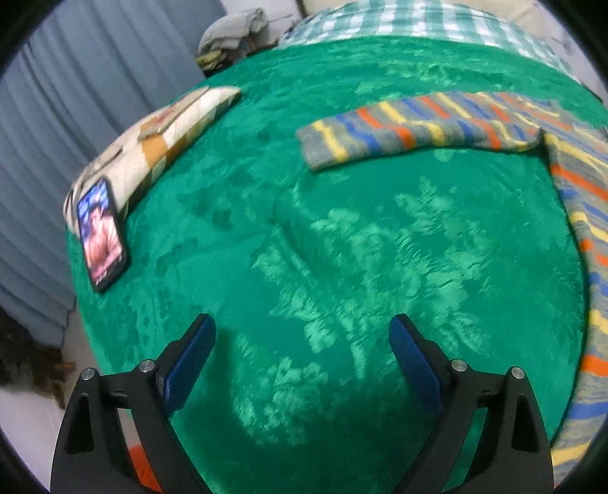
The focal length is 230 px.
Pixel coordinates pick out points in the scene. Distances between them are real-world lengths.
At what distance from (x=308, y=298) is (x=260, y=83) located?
463 mm

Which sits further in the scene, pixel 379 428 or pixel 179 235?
pixel 179 235

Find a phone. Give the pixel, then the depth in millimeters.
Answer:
(101, 234), 206 millimeters

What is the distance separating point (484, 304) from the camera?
0.093 m

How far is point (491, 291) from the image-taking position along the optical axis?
0.095 metres

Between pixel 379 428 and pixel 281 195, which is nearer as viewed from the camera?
pixel 379 428

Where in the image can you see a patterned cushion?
(167, 133)

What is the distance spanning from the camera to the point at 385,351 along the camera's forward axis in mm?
101

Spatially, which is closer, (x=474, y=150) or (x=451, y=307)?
(x=451, y=307)

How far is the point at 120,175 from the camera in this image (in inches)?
9.89

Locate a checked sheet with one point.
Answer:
[418,19]

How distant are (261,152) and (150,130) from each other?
24.0 centimetres

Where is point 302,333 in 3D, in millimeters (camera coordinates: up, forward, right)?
(-43, 117, 2)

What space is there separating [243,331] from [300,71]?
46.3cm

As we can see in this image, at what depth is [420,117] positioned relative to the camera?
0.173 meters

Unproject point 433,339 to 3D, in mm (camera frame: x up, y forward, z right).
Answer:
(-43, 96, 66)

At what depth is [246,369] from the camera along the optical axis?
113mm

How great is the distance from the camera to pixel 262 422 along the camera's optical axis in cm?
9.5

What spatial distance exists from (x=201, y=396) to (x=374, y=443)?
0.097 m

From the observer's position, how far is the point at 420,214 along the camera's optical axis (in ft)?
0.436
